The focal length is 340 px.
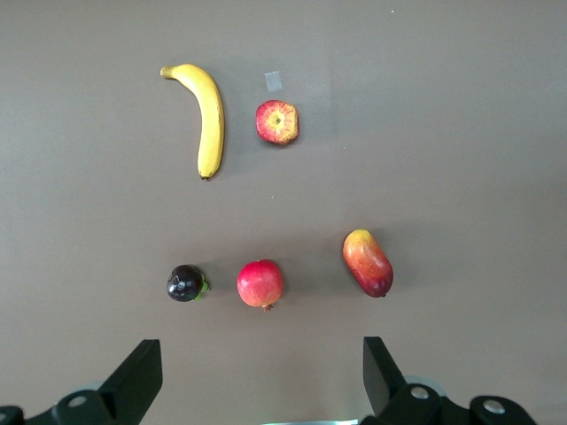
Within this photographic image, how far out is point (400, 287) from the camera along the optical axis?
612mm

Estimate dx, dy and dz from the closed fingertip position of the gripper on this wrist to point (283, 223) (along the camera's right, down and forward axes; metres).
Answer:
(0.006, -0.050, 0.435)

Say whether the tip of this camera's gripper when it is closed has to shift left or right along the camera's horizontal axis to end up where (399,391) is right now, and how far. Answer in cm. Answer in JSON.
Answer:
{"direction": "right", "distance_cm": 4.7}

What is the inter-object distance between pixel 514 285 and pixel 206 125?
1.961 ft

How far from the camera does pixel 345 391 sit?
654mm

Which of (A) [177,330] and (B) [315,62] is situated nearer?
(B) [315,62]

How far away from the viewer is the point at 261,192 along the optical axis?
1.939 ft

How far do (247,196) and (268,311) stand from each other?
0.214 meters

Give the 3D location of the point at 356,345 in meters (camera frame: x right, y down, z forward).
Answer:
(0.131, 0.240, 0.635)

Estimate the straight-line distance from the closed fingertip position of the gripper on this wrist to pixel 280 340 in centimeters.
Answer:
50.4

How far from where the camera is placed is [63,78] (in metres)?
0.568

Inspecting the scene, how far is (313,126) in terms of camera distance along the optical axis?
22.39 inches

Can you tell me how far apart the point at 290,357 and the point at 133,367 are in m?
0.563

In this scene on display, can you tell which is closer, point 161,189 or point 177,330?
point 161,189

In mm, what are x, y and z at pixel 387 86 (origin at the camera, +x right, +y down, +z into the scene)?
(164, -211, 553)

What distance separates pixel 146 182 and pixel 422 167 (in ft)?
1.546

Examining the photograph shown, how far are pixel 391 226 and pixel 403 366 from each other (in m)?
0.271

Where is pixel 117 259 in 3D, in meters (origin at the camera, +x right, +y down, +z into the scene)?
(-0.307, 0.079, 0.622)

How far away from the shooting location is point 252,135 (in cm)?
57.5

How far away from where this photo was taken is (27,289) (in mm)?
639

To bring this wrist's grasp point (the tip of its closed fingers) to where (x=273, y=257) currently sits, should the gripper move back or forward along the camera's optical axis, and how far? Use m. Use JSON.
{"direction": "forward", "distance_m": 0.446}

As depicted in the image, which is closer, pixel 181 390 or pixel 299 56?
pixel 299 56

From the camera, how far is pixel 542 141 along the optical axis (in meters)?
0.558

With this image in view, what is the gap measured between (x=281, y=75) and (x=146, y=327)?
514 mm

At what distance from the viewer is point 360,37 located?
1.777 feet
